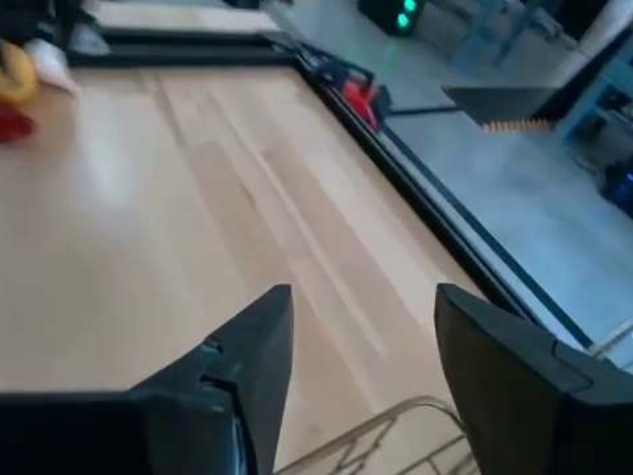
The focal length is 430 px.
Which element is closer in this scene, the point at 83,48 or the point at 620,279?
the point at 83,48

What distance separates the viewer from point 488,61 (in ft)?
11.551

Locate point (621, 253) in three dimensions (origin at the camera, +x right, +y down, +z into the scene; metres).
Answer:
(1.588, 0.086, 2.208)

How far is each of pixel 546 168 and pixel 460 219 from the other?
0.993 m

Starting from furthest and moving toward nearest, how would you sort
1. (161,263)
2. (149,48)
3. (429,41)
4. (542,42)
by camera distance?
(542,42)
(429,41)
(149,48)
(161,263)

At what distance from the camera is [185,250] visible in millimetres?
398

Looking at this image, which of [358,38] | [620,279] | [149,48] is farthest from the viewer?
[358,38]

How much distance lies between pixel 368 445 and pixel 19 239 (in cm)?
33.1

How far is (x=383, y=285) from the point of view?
17.21 inches

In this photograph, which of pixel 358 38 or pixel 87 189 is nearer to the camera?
pixel 87 189

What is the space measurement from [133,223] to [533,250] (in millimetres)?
2006

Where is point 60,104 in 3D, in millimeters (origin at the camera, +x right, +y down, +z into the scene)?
(-291, -150, 481)

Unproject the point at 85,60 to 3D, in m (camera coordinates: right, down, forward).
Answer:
(-0.290, -0.222, 0.532)

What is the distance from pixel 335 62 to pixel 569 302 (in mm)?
1670

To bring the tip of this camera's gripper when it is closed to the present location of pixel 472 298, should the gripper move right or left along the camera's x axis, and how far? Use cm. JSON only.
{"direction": "right", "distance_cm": 2.4}

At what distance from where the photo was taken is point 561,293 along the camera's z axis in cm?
185.9

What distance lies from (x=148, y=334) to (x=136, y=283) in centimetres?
5.0

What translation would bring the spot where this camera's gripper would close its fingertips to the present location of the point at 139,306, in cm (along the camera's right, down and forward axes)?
(-15.5, 3.8, 23.8)

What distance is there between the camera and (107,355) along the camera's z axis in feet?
1.033

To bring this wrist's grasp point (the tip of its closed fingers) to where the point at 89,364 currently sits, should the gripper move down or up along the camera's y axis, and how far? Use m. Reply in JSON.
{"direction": "down", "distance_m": 0.074}

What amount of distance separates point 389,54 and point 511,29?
1.207 meters

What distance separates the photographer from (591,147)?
2.958 m

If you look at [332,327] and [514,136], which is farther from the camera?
[514,136]

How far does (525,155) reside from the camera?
2.621 m

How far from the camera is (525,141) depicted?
8.998 feet

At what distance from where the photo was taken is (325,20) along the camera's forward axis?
317.7cm

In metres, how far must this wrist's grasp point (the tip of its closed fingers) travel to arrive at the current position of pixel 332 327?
0.284
